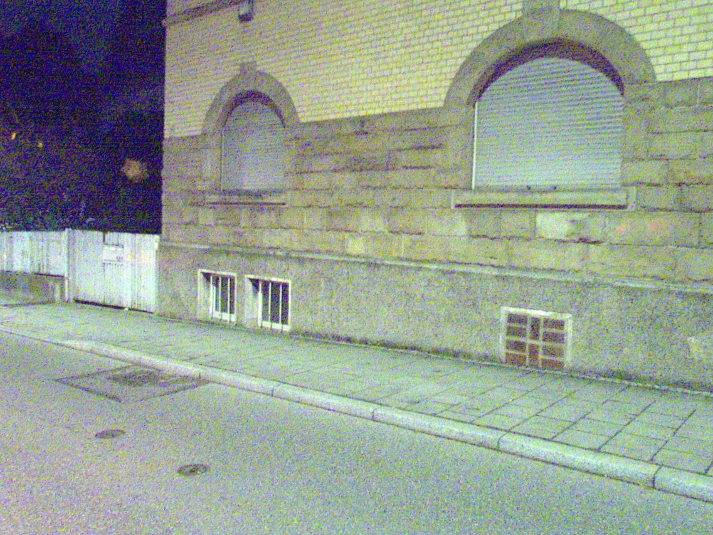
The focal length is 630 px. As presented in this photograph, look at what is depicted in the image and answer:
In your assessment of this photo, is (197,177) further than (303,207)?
Yes

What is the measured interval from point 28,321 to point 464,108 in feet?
27.4

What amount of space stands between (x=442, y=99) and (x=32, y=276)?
11.2 m

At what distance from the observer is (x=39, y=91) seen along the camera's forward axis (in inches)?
1519

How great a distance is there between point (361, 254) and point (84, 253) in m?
7.47

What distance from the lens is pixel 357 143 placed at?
312 inches

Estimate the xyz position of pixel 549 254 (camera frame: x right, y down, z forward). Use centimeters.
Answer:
(195, -13, 636)

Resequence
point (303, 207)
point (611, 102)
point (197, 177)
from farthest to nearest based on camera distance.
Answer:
1. point (197, 177)
2. point (303, 207)
3. point (611, 102)

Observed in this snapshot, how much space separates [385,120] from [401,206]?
107 centimetres

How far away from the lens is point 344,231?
812 centimetres

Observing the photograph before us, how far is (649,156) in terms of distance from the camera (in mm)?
5745

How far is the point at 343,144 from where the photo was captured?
8078mm

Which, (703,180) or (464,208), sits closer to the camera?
(703,180)

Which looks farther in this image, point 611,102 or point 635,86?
point 611,102

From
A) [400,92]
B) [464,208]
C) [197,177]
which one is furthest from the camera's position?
[197,177]

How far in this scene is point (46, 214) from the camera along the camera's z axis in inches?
620

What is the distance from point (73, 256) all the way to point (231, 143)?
5.42m

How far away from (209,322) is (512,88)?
5925mm

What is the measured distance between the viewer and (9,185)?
17.1 meters

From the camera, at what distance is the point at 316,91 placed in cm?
841

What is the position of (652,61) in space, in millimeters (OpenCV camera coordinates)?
(2672, -1806, 5611)

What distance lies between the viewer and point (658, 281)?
224 inches

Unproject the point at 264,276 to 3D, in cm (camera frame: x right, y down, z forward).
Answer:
(-133, 13, 911)
